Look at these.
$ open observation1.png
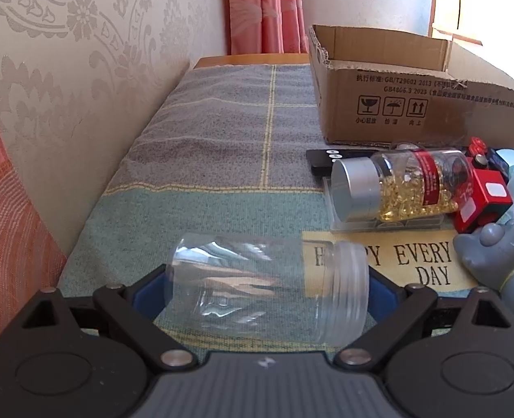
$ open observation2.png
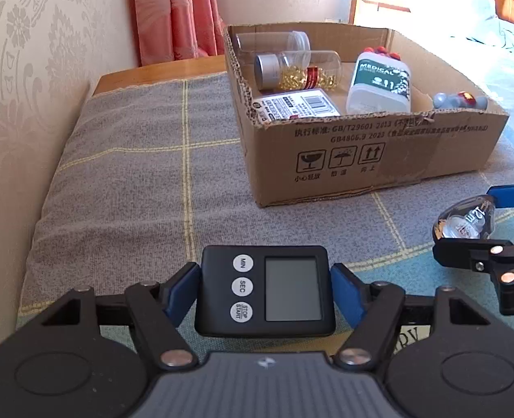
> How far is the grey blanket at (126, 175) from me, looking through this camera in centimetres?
Approximately 24.9 centimeters
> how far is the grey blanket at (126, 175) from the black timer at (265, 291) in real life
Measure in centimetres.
Approximately 17.4 centimeters
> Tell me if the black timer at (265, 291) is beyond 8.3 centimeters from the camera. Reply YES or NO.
YES
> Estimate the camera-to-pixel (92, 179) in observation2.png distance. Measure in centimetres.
Approximately 24.4 centimeters
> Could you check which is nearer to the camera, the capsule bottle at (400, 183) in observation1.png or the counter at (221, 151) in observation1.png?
The capsule bottle
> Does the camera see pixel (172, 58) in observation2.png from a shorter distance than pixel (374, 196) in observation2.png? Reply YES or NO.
NO
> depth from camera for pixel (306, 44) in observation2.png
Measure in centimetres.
Approximately 32.8 centimeters
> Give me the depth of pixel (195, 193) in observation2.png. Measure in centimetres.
Approximately 24.4 centimeters
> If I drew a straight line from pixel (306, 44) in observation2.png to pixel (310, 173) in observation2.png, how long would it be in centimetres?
Approximately 21.0 centimeters
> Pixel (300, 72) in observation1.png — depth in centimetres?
Approximately 42.0 centimeters
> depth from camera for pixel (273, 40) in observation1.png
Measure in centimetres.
Approximately 86.1 centimeters
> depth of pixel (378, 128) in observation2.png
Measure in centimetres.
Approximately 19.2 centimeters
